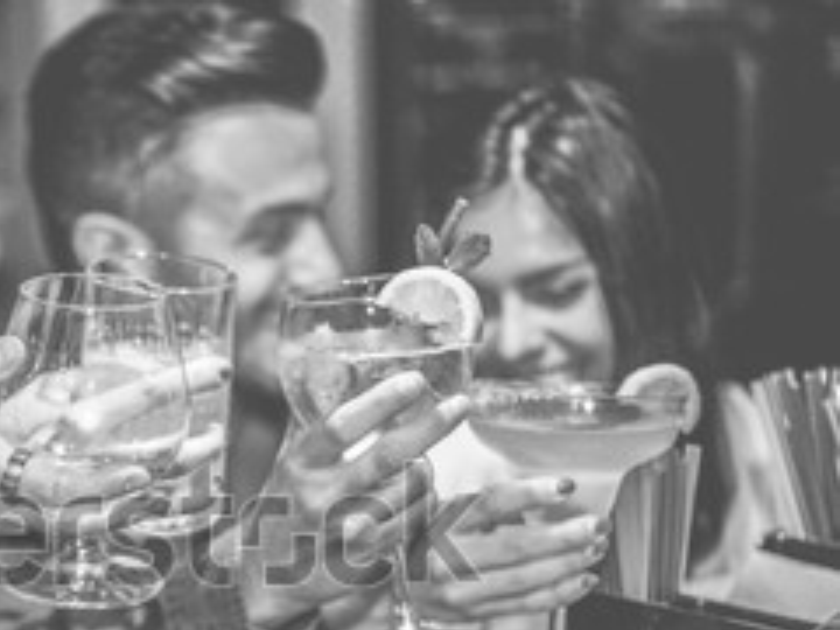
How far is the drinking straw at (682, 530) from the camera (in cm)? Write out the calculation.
Edges: (686, 443), (674, 598)
Actual span ≈ 8.3 cm
Span in pixels = sqrt((686 - 674)^2 + (598 - 443)^2) = 155 px
Focal length ≈ 3490 px
Distance = focal length * actual span / span in pixels = 3490 * 8.3 / 155 = 186.9 cm
